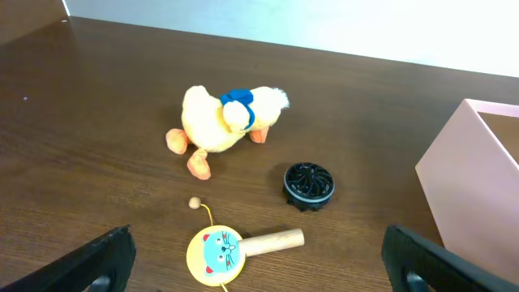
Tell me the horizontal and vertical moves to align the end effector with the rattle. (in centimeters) 3.4 left and 10.4 down
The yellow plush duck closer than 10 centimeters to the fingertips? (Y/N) N.
